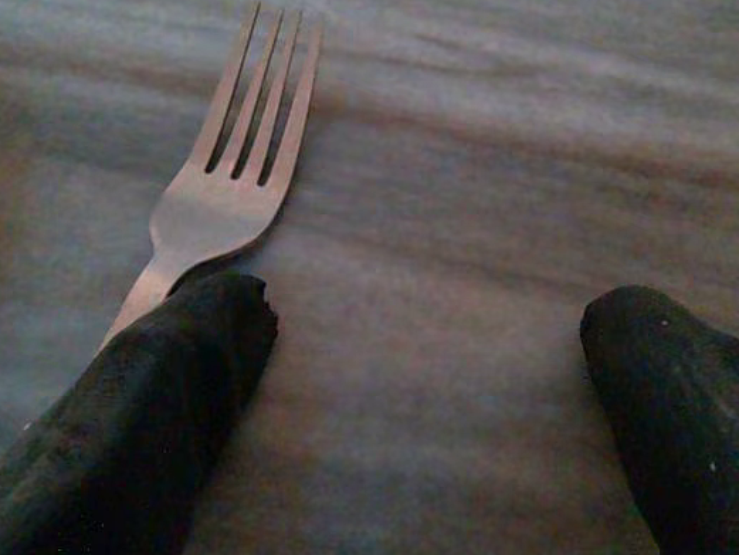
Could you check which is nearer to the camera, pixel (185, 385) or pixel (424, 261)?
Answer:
Pixel (185, 385), I think.
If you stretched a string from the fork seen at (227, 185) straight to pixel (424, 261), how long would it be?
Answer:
4.4 cm or so.
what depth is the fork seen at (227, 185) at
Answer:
Maybe 11.9 cm.
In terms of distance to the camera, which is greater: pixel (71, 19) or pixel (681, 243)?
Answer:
Pixel (71, 19) sits farther back.
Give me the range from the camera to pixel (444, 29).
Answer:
Estimated at 14.6 cm.
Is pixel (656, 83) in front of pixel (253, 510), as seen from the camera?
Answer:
No
